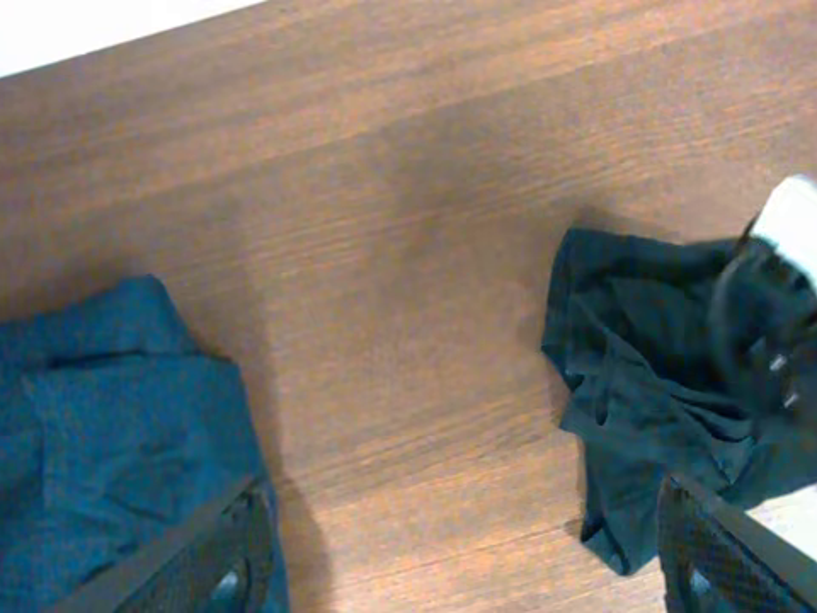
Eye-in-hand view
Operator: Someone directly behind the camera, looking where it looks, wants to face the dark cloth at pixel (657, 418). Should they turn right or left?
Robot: Right
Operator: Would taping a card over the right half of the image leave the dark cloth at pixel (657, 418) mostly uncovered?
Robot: No
